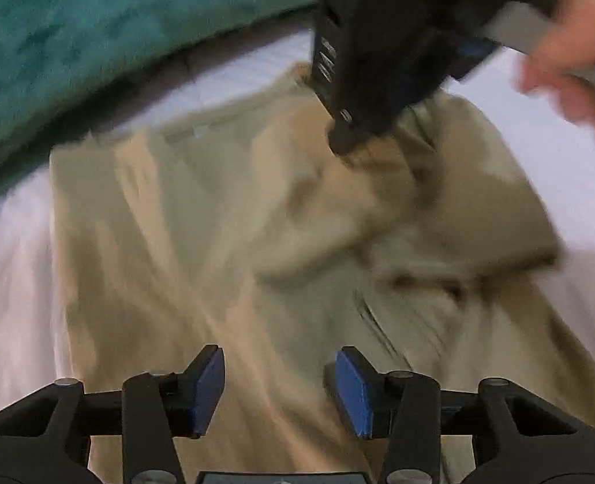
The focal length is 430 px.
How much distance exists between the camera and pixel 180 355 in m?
0.19

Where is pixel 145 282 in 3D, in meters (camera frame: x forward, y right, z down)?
(0.214, -0.078, 0.020)

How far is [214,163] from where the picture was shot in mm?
260

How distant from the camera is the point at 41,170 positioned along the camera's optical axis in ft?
1.01

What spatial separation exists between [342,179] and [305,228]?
39 millimetres

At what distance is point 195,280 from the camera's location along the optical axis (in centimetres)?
20.8

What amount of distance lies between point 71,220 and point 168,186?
0.07 m

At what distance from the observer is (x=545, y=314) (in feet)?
0.62

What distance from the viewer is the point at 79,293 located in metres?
0.21

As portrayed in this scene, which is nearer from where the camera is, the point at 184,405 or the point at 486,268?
the point at 184,405

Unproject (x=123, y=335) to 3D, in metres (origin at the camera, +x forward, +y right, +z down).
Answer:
(0.196, -0.085, 0.045)

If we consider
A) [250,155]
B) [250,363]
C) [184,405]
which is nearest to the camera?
[184,405]

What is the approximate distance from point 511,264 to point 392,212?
6.8 centimetres

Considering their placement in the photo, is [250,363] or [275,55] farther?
[275,55]

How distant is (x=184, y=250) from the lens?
21.9 cm

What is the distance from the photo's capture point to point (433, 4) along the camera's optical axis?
4.34 inches

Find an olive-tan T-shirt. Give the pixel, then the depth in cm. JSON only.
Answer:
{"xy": [186, 257], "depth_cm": 21.6}

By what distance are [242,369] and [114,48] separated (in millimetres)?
298
